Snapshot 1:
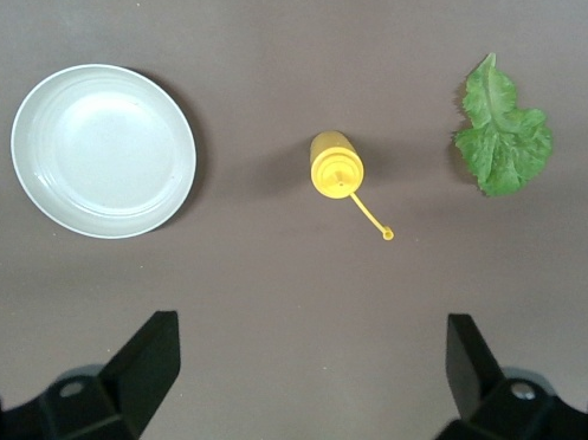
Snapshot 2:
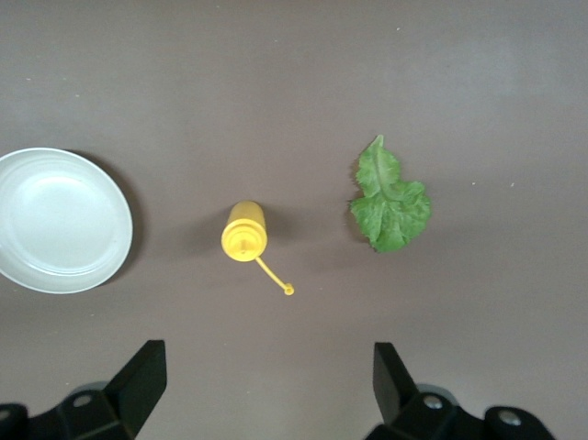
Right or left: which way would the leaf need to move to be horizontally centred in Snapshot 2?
Left.
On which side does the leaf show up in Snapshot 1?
Right.
